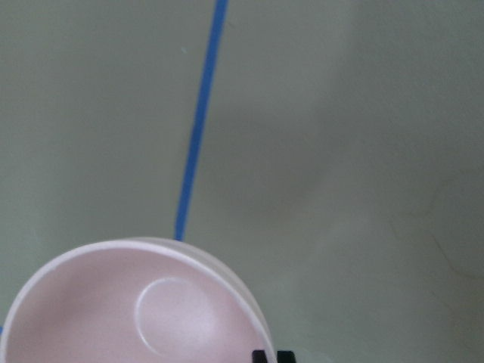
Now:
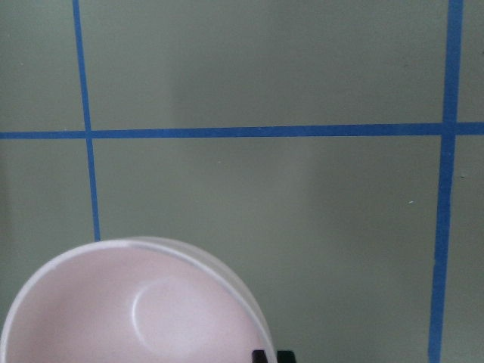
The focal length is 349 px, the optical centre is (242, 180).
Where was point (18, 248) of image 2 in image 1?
out of view
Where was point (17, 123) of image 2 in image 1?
out of view
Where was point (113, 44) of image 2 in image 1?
out of view
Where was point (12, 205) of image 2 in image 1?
out of view
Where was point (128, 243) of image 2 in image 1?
moved
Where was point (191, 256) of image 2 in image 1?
moved
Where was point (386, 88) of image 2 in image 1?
out of view
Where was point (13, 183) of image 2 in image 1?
out of view
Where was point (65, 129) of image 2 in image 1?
out of view
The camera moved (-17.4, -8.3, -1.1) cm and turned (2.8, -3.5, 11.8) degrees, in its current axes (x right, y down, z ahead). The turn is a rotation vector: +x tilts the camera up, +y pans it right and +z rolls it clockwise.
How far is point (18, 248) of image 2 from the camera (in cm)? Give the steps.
Match in image 1: out of view, so can't triangulate
Depth by eye ≈ 52.6 cm
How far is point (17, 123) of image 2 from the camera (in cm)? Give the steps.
Match in image 1: out of view, so can't triangulate
Depth by eye ≈ 48.9 cm
